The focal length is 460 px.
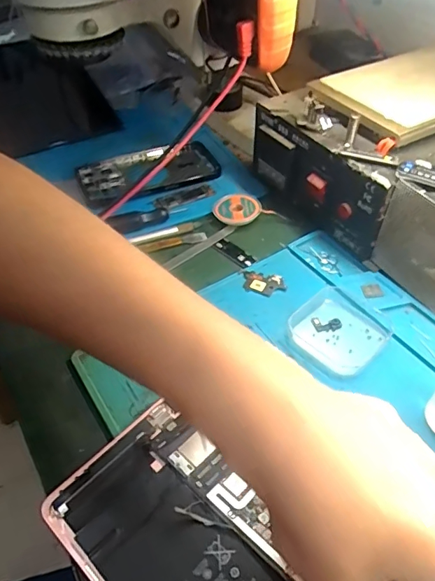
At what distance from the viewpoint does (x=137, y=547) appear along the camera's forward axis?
249 mm

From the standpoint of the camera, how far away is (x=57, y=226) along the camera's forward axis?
176 mm

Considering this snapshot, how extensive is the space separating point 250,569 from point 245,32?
34.7cm

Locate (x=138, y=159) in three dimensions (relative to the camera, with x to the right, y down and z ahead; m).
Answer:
(-0.087, -0.143, 0.509)

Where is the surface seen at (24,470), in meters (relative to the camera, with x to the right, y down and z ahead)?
(-0.499, 0.465, 1.198)

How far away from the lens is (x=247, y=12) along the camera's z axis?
0.35 meters

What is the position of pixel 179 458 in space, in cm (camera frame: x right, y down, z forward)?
(-2.3, 10.1, 28.0)

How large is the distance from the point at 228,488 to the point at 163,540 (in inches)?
1.75

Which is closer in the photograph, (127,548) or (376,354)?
(127,548)

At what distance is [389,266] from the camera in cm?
38.5

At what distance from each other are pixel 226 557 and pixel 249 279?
21.0 cm

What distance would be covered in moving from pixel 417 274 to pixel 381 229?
4.4 cm

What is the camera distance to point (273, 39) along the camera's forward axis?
1.124 ft

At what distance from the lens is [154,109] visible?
0.61 m

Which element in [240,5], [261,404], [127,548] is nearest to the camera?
[261,404]

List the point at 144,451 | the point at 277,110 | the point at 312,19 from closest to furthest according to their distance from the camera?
the point at 144,451 → the point at 277,110 → the point at 312,19

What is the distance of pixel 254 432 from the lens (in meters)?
0.15

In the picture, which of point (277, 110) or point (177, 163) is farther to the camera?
point (177, 163)

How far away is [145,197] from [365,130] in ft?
0.71

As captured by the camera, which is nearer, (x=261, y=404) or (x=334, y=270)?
(x=261, y=404)

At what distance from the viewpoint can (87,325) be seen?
0.17 meters

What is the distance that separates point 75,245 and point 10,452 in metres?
1.22

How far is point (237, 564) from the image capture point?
0.795 ft
